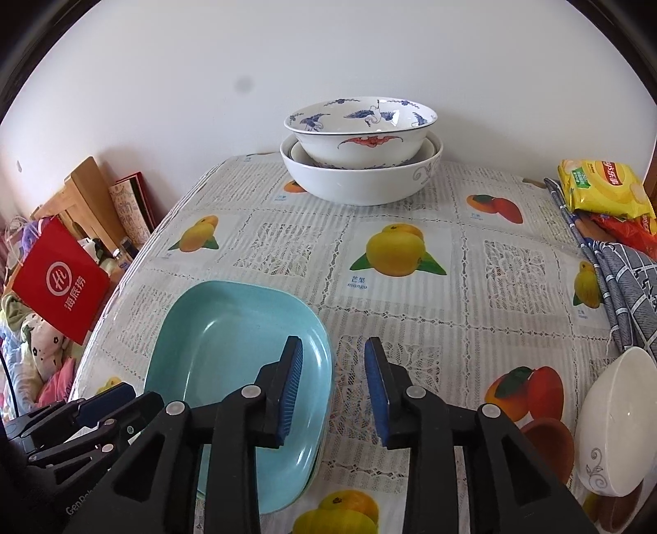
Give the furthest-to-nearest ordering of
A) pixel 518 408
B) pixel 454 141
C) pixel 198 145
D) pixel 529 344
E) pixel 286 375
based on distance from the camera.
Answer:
1. pixel 198 145
2. pixel 454 141
3. pixel 529 344
4. pixel 518 408
5. pixel 286 375

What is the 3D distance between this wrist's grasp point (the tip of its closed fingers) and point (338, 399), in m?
0.06

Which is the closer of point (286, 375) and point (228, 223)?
point (286, 375)

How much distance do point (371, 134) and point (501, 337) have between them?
20.8 centimetres

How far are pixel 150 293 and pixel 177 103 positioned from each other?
0.41m

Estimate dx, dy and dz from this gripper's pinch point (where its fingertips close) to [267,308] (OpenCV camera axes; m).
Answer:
(-0.049, -0.016, 0.051)

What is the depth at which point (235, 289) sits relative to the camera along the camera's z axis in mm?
181

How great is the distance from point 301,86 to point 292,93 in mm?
19

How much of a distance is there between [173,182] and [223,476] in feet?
2.20

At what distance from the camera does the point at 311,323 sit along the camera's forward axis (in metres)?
0.16

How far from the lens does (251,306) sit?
7.28 inches

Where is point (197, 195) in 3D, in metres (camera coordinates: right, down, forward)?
(-0.226, -0.141, 0.362)

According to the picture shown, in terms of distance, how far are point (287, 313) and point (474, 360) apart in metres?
0.15

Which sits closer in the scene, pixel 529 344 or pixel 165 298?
pixel 529 344

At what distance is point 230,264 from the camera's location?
0.831 feet

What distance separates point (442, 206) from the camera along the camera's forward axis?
0.912ft

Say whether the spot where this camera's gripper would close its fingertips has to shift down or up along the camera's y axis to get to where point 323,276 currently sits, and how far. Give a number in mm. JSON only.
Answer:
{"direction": "up", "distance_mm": 40}

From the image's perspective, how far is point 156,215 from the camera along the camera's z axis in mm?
603

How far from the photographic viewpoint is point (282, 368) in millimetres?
89

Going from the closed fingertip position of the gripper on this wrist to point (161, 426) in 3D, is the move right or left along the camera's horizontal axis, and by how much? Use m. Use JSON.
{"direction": "left", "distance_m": 0.052}

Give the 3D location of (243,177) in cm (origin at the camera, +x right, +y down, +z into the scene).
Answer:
(-14.9, -17.1, 37.7)

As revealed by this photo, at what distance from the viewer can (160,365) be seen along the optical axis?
0.16 meters

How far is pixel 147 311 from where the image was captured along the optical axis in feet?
0.75

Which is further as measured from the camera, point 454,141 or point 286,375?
point 454,141

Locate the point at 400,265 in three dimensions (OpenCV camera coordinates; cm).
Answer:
(6.1, -1.3, 22.7)

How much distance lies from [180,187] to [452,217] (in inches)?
23.76

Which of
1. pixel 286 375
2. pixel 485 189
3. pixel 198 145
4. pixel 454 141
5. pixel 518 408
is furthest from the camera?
pixel 198 145
